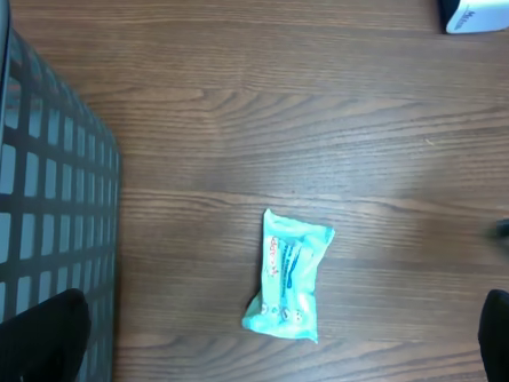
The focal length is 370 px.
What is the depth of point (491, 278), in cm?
43.3
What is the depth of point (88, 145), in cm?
31.8
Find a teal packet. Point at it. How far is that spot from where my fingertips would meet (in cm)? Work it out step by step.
Where the fingertips would meet: at (275, 310), depth ≈ 9.5 cm
Teal packet: at (280, 316), depth ≈ 38.7 cm
Forward = object depth - fingertip depth = 38.7 - 9.5 = 29.2 cm
Right of the fingertips ≈ 0.2 cm
Down from the fingertips ≈ 10.9 cm
Straight-line distance = √(forward² + right² + down²) = √(29.2² + 0.2² + 10.9²) = 31.2 cm
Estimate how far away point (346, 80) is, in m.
0.455
